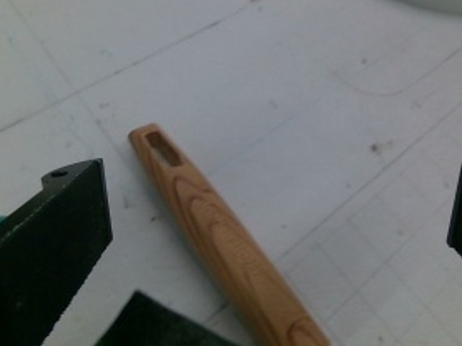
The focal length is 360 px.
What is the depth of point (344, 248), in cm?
16.0
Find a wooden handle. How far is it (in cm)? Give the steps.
Pixel: (278, 320)
Edges: (203, 260), (245, 229)
Apparent size = √((245 - 203)² + (260 - 229)²) = 52 px
True size ≈ 2.0 cm
Distance = focal length · true size / apparent size = 360 · 2.0 / 52 = 13.8 cm
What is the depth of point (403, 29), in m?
0.228
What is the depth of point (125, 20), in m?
0.208
